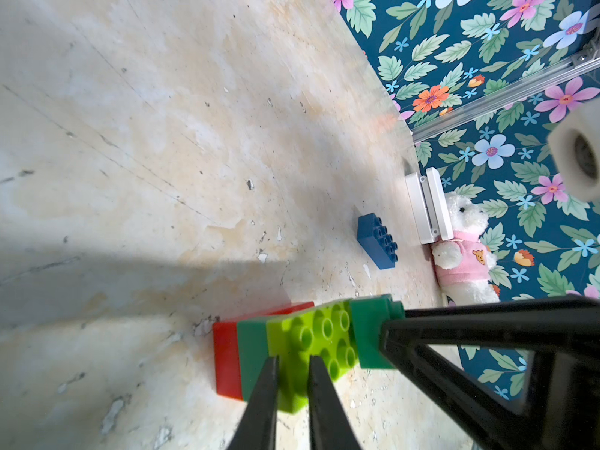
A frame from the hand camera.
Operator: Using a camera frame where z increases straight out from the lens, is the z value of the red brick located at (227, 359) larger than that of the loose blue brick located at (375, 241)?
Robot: No.
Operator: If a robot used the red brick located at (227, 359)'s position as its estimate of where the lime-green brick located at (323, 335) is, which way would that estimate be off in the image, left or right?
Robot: Left.
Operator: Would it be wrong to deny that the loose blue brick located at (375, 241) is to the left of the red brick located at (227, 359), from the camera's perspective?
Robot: No.
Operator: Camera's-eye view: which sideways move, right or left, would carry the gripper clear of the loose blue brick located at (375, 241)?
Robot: Left.
